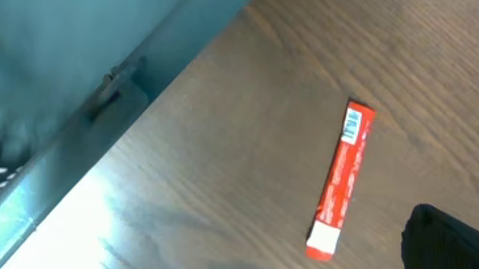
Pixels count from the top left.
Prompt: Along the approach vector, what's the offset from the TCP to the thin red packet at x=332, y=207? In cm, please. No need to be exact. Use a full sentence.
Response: Along the tool axis, the thin red packet at x=332, y=207 sits beyond the tool tip by 25 centimeters.

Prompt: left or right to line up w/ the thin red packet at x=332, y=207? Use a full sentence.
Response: Relative to my fingers, the thin red packet at x=332, y=207 is on my right.

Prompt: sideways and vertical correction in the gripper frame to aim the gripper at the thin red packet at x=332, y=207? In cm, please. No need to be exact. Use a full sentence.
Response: The in-plane displacement from the gripper axis to the thin red packet at x=332, y=207 amounts to 14 centimeters right and 23 centimeters down.

